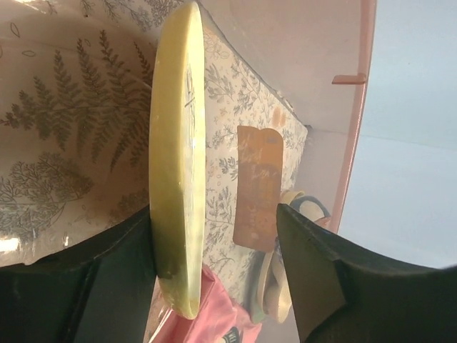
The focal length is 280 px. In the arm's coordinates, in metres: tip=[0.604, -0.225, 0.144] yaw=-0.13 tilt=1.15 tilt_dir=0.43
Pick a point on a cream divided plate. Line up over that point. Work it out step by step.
Cream divided plate: pixel (176, 143)
Spot straight below the gripper: (81, 171)
Error right in the image ≈ -0.035 m (measured parallel to the ground, though from here the point appears right of the landing spot)
Error up in the image ≈ 0.044 m
Image right, in the arm's axes = (cos(yaw), sin(yaw)) = (cos(-0.13), sin(-0.13)) = (0.992, -0.130)
Image up, in the arm's axes = (-sin(yaw), cos(yaw)) = (0.130, 0.992)
Move = error right * image right + error up * image up = -0.035 * (0.992, -0.130) + 0.044 * (0.130, 0.992) = (-0.029, 0.048) m
Goal = tip + move = (0.604, -0.225) + (-0.029, 0.048) = (0.575, -0.177) m
Distance to move = sqrt((-0.029)^2 + 0.048^2) = 0.056 m
Lined up to begin with (within 0.02 m)? 0.056 >= 0.02, so no
